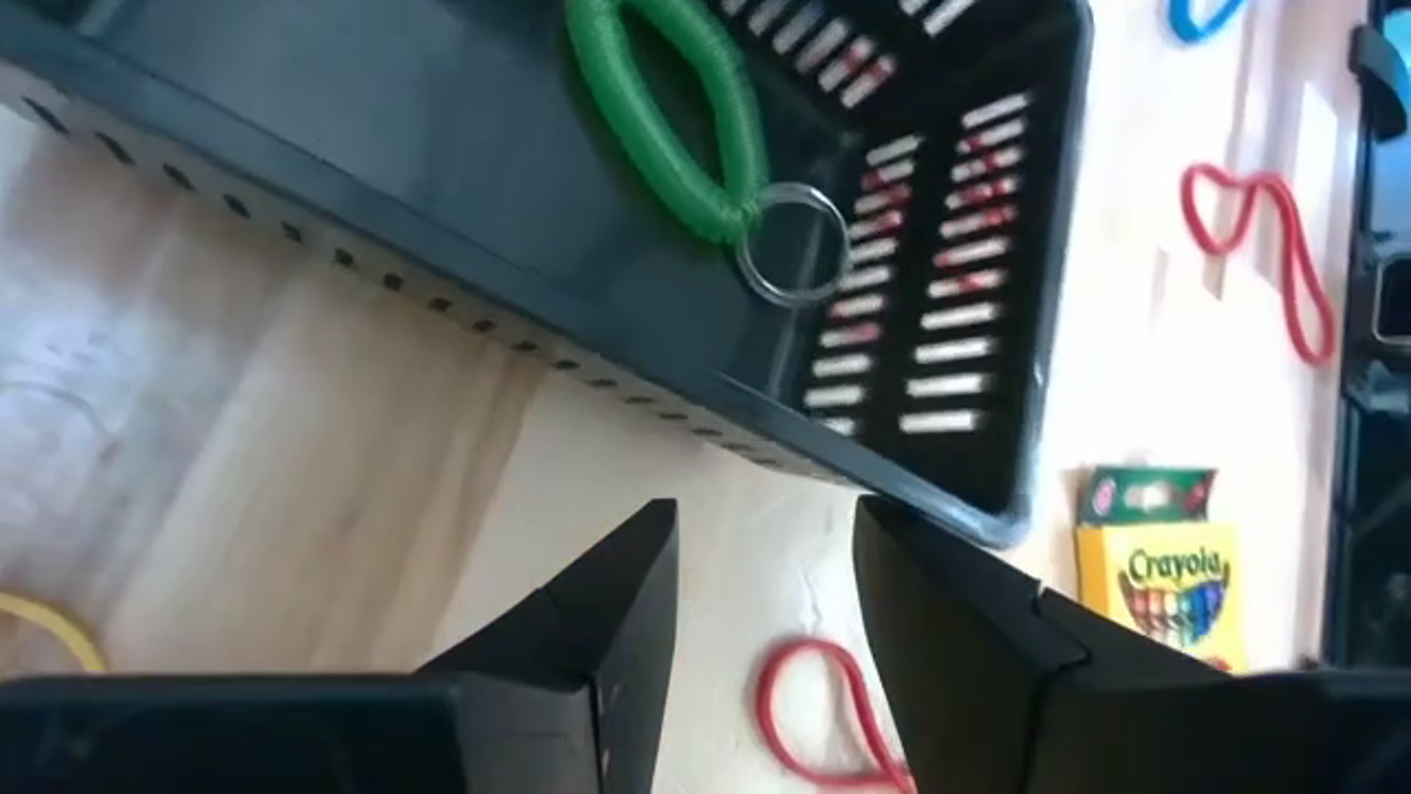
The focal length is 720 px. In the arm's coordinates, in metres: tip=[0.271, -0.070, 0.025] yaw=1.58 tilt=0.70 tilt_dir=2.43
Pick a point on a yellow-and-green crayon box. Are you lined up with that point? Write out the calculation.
Yellow-and-green crayon box: at (1158, 565)
Going straight down, the gripper lands at: (667, 525)
Offset right in the picture ≈ 0.156 m
Offset up in the picture ≈ -0.013 m
Picture right, in the arm's axes = (cos(yaw), sin(yaw)) = (cos(1.58), sin(1.58)) = (-0.009, 1.000)
Picture up, in the arm's axes = (-sin(yaw), cos(yaw)) = (-1.000, -0.009)
Move = offset right × picture right + offset up × picture up = 0.156 × (-0.009, 1.000) + (-0.013) × (-1.000, -0.009) = (0.012, 0.156) m
New position = tip + move = (0.271, -0.070) + (0.012, 0.156) = (0.283, 0.086) m
Length of the move = √(0.012² + 0.156²) = 0.156 m
Lined up (within 0.02 m)? 0.156 ≥ 0.02, so no
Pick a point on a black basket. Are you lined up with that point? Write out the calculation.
Black basket: at (384, 124)
Going straight down, the gripper lands at: (667, 525)
Offset right in the picture ≈ -0.057 m
Offset up in the picture ≈ 0.068 m
Picture right, in the arm's axes = (cos(yaw), sin(yaw)) = (cos(1.58), sin(1.58)) = (-0.009, 1.000)
Picture up, in the arm's axes = (-sin(yaw), cos(yaw)) = (-1.000, -0.009)
Move = offset right × picture right + offset up × picture up = -0.057 × (-0.009, 1.000) + 0.068 × (-1.000, -0.009) = (-0.067, -0.058) m
New position = tip + move = (0.271, -0.070) + (-0.067, -0.058) = (0.204, -0.128) m
Length of the move = √((-0.067)² + (-0.058)²) = 0.089 m
Lined up (within 0.02 m)? 0.089 ≥ 0.02, so no
